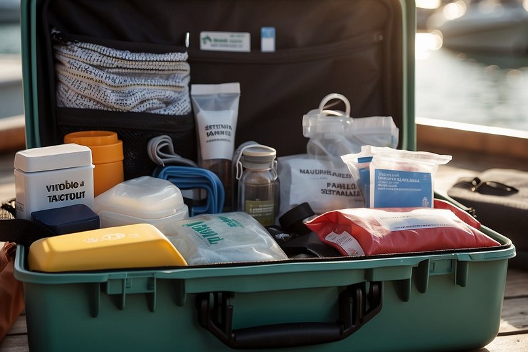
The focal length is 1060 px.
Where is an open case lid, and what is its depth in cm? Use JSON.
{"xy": [189, 5], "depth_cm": 112.3}
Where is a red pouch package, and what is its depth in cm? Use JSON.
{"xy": [400, 230], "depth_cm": 91.3}
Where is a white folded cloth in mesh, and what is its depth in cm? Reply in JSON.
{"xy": [121, 79], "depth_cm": 107.6}
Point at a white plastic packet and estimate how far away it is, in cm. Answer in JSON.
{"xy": [221, 238], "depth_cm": 91.7}
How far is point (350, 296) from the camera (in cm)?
87.6
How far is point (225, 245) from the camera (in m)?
0.904
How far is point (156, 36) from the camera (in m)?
1.116
